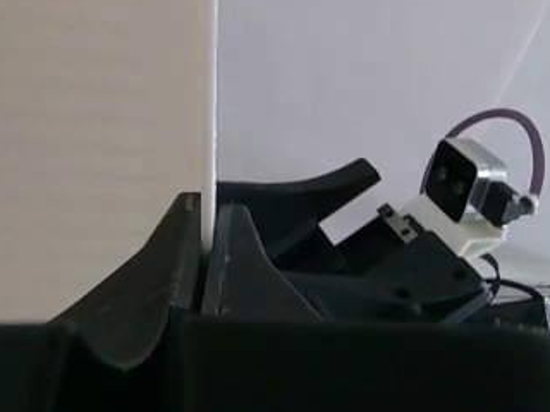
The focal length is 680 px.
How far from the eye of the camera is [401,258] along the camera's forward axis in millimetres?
396

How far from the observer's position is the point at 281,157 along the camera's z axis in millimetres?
792

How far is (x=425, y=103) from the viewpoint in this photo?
77.2 centimetres

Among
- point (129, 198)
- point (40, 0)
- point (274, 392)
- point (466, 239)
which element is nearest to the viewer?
point (274, 392)

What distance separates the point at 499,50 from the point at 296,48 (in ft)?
0.76

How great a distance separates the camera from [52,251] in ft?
0.69

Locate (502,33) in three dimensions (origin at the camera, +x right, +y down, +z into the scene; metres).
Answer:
(0.244, -0.186, 0.722)

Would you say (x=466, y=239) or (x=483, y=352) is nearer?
(x=483, y=352)

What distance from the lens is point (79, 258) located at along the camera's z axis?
0.701 feet

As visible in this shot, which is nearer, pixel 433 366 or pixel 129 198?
pixel 433 366

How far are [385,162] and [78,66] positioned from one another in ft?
2.19

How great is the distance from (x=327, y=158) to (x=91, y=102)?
625 mm

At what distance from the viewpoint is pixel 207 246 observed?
11.3 centimetres

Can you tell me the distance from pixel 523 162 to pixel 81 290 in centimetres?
76.7

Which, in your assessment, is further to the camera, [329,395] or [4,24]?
[4,24]

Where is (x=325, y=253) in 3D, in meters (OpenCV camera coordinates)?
(0.031, 0.029, 0.434)

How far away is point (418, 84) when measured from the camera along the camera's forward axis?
0.75 meters

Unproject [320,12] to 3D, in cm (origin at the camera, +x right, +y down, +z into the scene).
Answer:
(4.5, -19.2, 65.8)

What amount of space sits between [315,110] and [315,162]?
7.8cm

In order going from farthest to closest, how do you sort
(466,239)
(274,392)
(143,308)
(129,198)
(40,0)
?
(466,239) → (129,198) → (40,0) → (143,308) → (274,392)

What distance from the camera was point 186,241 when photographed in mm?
115

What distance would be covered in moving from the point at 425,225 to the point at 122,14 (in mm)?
284

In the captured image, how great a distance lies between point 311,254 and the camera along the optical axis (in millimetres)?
438
